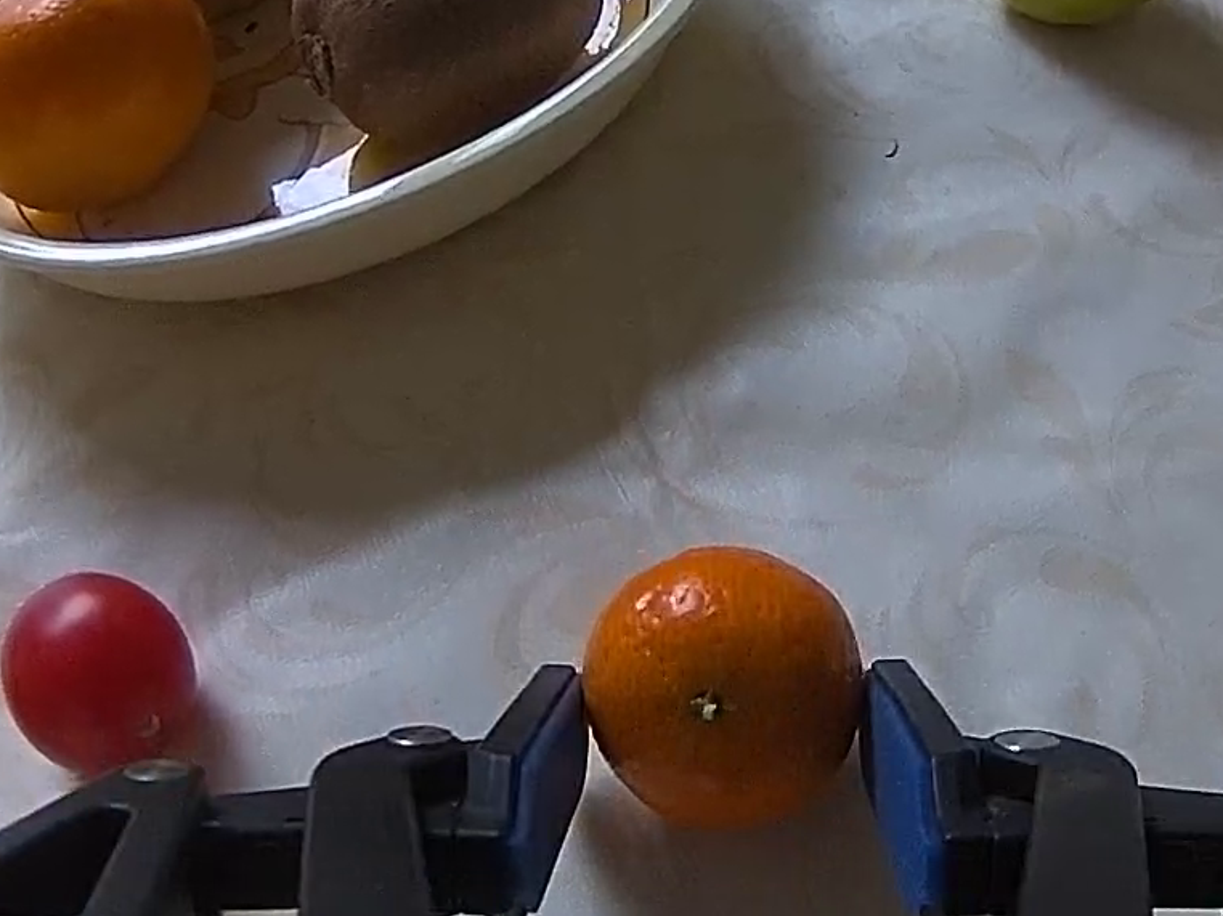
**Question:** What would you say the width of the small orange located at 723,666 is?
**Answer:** 3 cm

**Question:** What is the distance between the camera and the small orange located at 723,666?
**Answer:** 14 cm

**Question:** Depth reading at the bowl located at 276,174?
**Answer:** 24 cm

